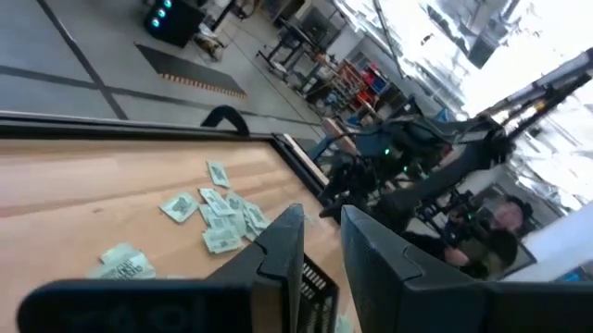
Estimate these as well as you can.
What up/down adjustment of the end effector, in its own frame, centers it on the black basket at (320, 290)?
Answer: 0.264 meters down
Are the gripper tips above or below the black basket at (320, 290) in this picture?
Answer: above
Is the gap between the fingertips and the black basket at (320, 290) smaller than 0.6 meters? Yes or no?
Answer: yes
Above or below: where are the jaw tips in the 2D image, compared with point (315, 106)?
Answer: below
